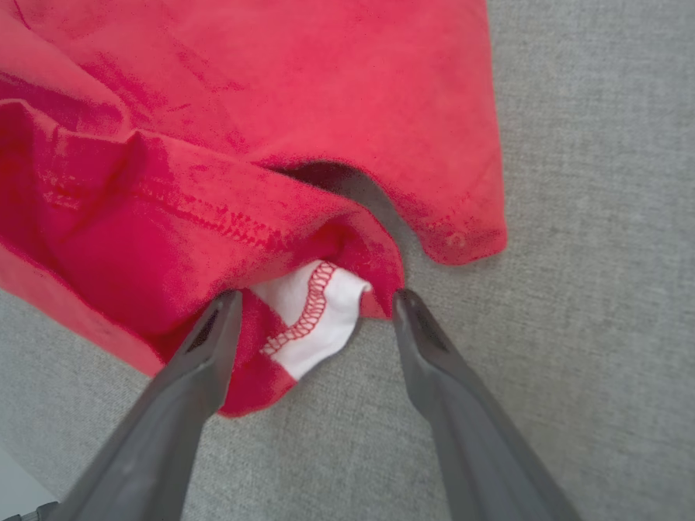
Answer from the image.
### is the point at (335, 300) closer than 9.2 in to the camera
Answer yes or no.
yes

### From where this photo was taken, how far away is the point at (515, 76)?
approx. 11.9 cm

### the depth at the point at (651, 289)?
approx. 9.1 cm

